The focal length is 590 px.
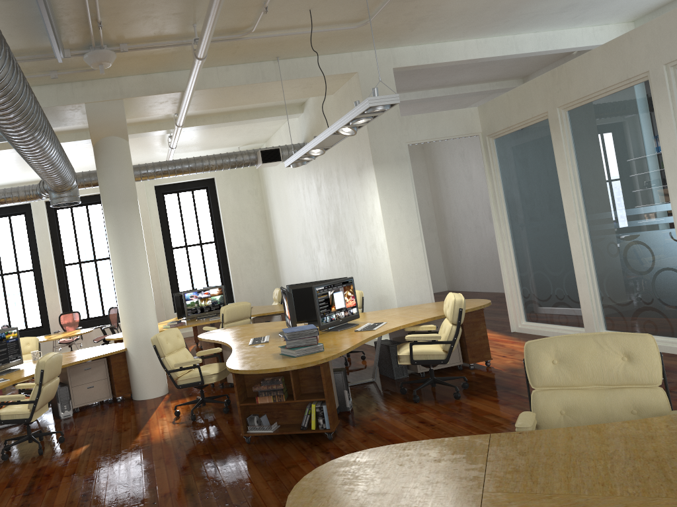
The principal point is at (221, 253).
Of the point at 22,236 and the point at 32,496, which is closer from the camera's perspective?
the point at 32,496

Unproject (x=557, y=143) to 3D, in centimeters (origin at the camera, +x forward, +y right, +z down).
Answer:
(733, 419, -138)

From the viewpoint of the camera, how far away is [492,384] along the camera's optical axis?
6123mm

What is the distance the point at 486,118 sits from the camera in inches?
339

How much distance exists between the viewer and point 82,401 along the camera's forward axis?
8052 millimetres

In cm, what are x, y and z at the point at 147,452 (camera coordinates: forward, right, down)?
(569, -71, 193)

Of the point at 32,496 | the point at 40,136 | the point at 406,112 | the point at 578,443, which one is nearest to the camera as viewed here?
the point at 578,443

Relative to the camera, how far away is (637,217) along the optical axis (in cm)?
645

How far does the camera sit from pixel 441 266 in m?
16.0

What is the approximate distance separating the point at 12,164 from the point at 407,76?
7.92 meters

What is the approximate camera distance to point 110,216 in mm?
8228

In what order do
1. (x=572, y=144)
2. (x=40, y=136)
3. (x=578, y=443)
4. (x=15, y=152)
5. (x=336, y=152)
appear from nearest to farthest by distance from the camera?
(x=578, y=443) → (x=40, y=136) → (x=572, y=144) → (x=336, y=152) → (x=15, y=152)

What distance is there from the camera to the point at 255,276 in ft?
49.9

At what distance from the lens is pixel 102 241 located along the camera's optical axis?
21.5m

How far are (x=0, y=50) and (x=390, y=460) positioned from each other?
377 cm

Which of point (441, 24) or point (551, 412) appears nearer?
point (551, 412)

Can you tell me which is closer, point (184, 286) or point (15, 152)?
point (15, 152)

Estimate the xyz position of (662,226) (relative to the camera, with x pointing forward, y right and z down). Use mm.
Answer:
(6166, 4635, -282)

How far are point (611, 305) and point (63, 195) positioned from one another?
797 centimetres

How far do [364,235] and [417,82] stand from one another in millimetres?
3602

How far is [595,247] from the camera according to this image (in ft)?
23.3

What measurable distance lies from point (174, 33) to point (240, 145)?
24.0ft

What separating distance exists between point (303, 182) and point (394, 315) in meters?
5.16
